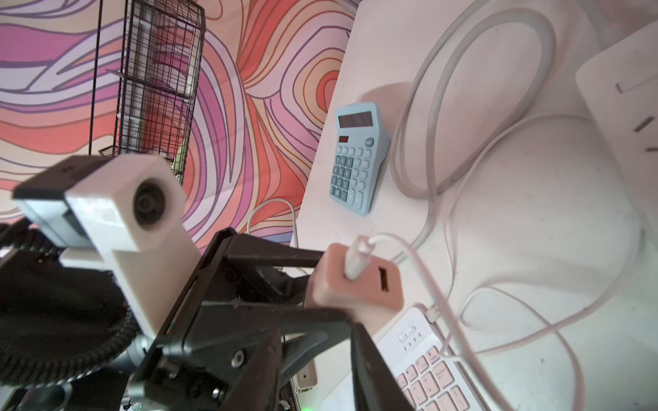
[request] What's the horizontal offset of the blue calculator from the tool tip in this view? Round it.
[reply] Right: 0.06 m.
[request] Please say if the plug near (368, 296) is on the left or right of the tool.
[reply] Right.
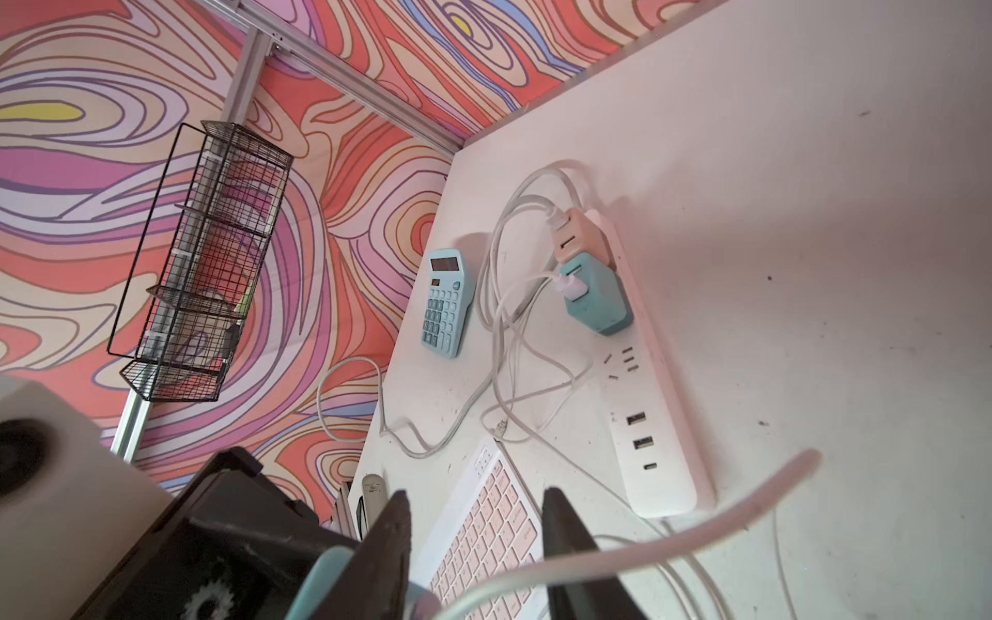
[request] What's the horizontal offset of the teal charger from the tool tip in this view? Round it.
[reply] Right: 0.08 m.
